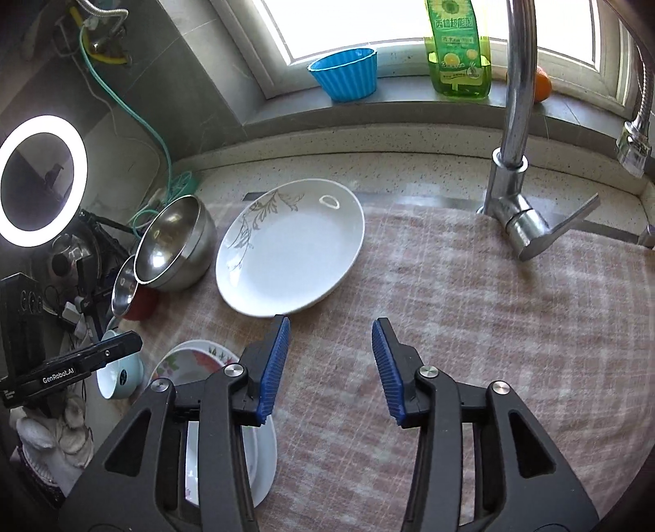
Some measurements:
lens-to-surface at [452, 438] distance: 47 mm
direct distance the surface at [430, 106]–the surface at [452, 438]: 374 mm
camera-to-surface at [276, 198] distance: 328 mm
the surface at [430, 106] distance to camera: 290 mm
farther one between the surface at [195, 394] and the surface at [469, 196]: The surface at [469, 196]
the surface at [138, 282] to the surface at [276, 198] straight line: 224 mm
viewer distance to the surface at [365, 255]: 259 mm
point-to-point distance the surface at [365, 255]–the surface at [195, 394]: 214 mm
